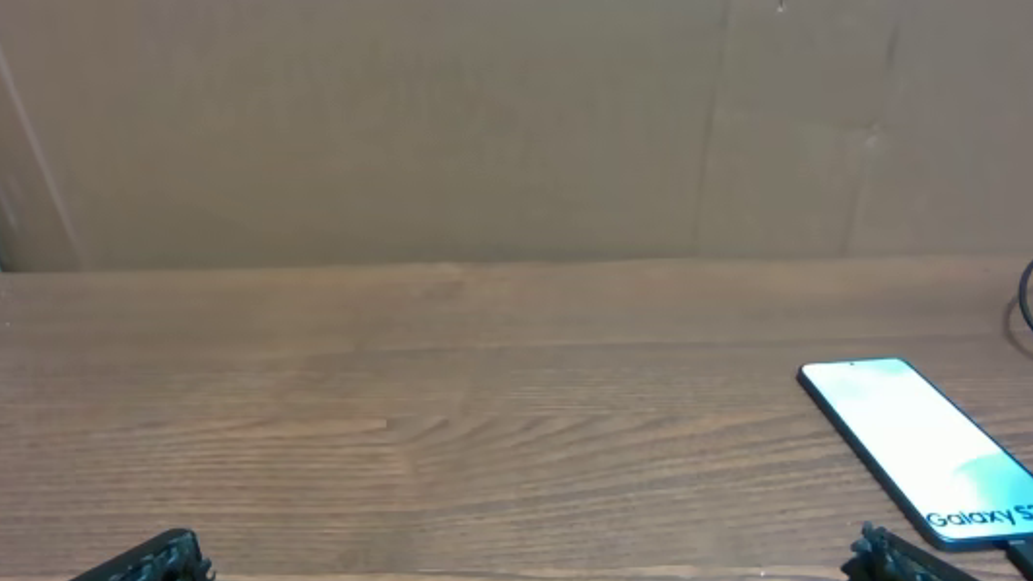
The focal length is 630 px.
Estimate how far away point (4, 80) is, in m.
0.566
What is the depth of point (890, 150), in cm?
55.9
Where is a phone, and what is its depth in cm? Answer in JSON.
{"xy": [934, 453], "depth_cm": 34.7}
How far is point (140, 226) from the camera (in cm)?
63.2
